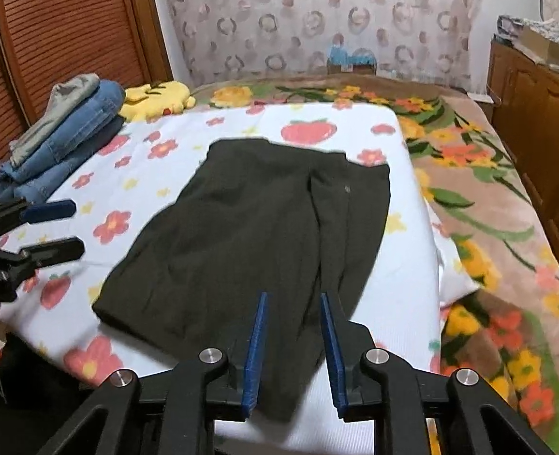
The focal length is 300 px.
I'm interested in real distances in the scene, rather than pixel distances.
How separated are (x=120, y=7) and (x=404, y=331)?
146.1 centimetres

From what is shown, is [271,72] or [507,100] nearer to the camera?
[507,100]

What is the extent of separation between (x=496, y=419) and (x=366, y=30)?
205.2 centimetres

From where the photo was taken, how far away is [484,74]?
1477mm

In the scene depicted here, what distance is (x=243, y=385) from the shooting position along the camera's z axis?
0.240 ft

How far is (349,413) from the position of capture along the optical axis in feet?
0.22

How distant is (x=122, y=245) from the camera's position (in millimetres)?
293

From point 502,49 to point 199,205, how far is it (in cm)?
196.1

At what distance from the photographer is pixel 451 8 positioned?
50.30 inches

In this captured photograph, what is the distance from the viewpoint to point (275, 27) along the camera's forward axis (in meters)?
1.70

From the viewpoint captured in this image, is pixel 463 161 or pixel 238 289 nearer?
pixel 238 289

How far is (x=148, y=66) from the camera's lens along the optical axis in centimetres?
120.2

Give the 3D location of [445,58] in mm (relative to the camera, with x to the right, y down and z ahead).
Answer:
(1027, -1061, 1500)

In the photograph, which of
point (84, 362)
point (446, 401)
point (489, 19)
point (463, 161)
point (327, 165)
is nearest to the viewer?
point (446, 401)

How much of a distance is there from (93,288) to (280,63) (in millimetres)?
2002

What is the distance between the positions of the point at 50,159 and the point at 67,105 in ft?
0.32

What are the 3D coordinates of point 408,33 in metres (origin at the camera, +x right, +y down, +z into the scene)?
(0.788, -1.202, 1.493)

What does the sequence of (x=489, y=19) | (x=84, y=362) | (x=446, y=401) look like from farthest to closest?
(x=489, y=19), (x=84, y=362), (x=446, y=401)

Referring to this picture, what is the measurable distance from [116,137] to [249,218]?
16.14 inches

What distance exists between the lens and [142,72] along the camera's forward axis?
117.7 cm

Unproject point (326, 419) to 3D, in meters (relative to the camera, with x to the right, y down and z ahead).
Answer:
(0.027, 0.116, 0.157)

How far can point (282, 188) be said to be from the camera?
278 mm

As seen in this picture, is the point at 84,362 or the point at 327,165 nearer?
the point at 84,362
